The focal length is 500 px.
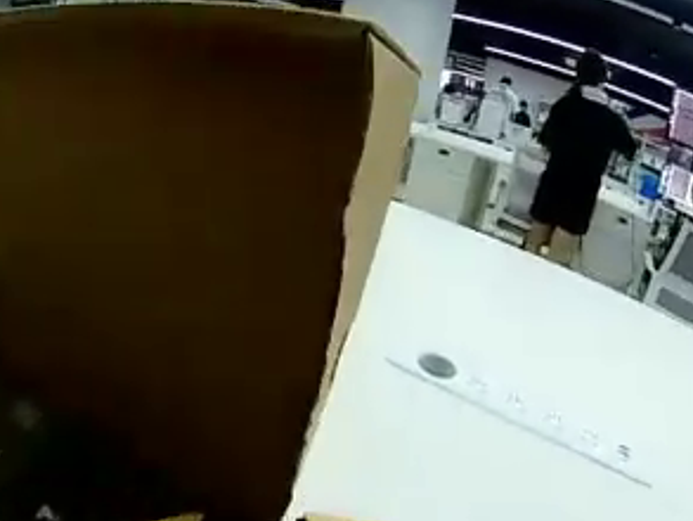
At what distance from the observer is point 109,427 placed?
20.1 cm

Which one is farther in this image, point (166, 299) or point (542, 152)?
point (542, 152)

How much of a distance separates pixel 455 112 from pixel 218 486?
5.725m

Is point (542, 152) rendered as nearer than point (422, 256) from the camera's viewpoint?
No

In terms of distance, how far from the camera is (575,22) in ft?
17.176

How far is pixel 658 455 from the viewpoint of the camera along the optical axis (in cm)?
40.9

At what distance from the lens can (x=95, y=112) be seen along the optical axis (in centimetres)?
17.7

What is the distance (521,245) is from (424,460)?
2.724m

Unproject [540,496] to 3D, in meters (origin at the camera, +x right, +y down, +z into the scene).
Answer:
(0.156, 0.172, 0.331)

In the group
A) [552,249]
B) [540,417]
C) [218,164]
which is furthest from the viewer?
[552,249]

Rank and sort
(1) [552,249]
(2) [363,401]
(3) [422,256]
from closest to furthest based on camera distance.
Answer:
1. (2) [363,401]
2. (3) [422,256]
3. (1) [552,249]

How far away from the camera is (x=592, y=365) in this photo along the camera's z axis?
0.563 metres

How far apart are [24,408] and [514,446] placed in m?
0.362

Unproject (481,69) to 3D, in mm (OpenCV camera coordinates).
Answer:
(1795, -2419, 5920)

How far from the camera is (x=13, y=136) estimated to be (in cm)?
20.0

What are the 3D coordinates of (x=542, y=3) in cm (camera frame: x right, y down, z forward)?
(245.7, -302.9, 506.2)

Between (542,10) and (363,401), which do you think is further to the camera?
(542,10)

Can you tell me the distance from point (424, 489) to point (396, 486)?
2.1cm

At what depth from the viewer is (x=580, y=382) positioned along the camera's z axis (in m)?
0.516

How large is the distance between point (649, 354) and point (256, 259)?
0.707 metres

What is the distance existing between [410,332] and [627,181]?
218.37 inches

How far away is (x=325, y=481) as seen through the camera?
302mm

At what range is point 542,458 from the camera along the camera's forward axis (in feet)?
1.232
